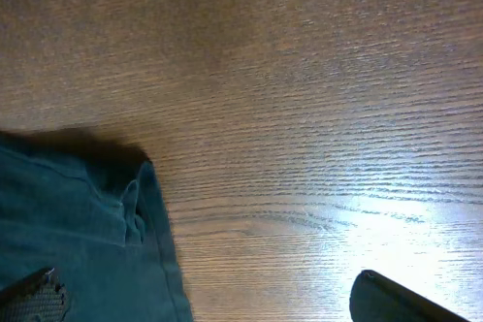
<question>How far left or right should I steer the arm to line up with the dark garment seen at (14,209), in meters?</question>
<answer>0.131 meters left</answer>
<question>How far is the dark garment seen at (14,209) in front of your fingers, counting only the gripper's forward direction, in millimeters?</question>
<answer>Approx. 108 millimeters</answer>
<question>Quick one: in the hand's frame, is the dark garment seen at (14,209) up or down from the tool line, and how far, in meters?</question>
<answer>0.041 meters down</answer>
